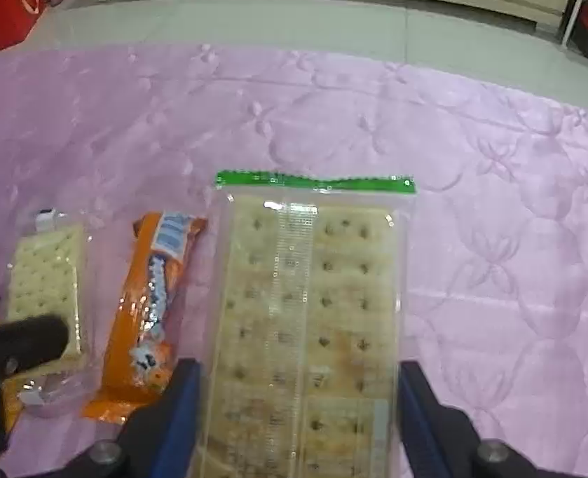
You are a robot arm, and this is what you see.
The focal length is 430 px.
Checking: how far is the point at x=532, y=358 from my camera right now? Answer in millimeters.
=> I'd say 165 millimeters.
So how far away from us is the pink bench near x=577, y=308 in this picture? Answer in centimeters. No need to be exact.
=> 18 centimeters or so.
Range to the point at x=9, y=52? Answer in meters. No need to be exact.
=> It's 1.24 meters away.
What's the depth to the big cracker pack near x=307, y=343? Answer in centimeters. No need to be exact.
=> Around 11 centimeters.
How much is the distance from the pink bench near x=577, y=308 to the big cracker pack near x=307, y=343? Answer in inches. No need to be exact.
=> Straight line: 6 inches.
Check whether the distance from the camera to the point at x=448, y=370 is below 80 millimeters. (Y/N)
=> N
